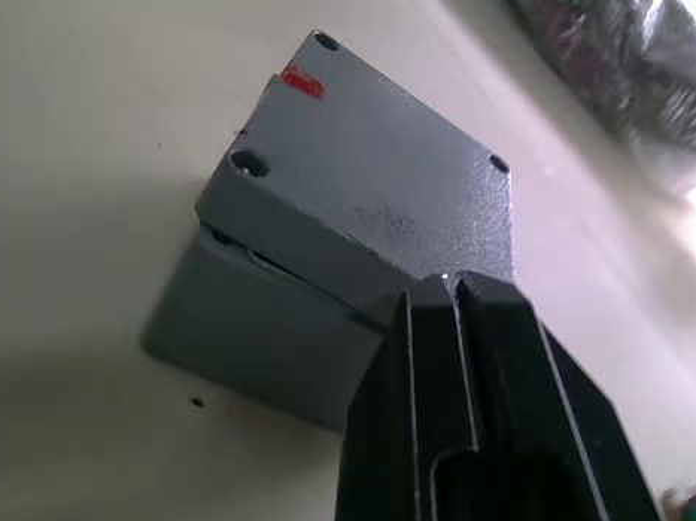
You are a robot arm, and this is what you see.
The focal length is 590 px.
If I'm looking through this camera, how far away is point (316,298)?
About 109 mm.
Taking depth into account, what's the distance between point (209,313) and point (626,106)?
About 406 mm.
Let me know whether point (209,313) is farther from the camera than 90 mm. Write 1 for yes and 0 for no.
1
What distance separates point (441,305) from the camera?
About 92 mm.
